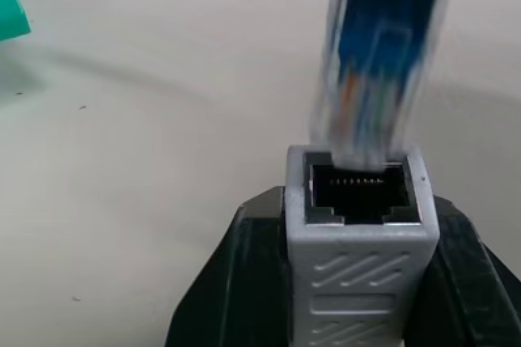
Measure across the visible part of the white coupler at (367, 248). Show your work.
Actual size ≈ 2.0 cm
Edge pixels: (286, 253), (436, 245)
Apparent size = √((436 - 286)² + (253 - 245)²) = 150 px
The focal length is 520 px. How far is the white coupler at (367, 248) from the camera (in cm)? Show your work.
Depth = focal length × actual size / apparent size = 520 × 2.0 / 150 = 6.9 cm
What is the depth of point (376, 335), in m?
0.083
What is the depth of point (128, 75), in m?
0.192
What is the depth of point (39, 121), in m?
0.165
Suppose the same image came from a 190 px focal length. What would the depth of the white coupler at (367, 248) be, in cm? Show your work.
Depth = focal length × actual size / apparent size = 190 × 2.0 / 150 = 2.5 cm
